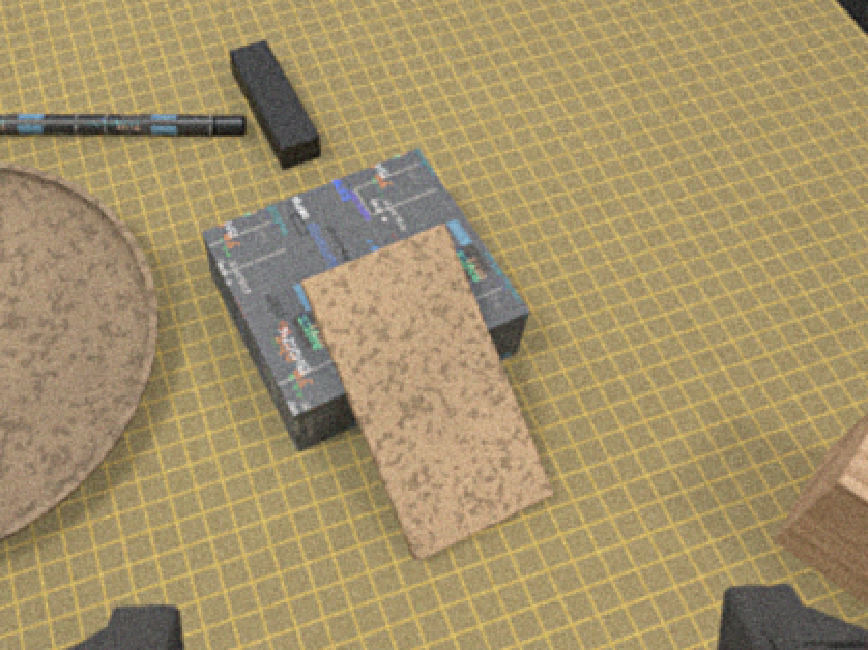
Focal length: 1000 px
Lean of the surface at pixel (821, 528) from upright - 0 deg
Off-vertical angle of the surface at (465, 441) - 59 deg
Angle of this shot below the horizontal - 60 deg
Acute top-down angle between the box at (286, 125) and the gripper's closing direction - 67 deg
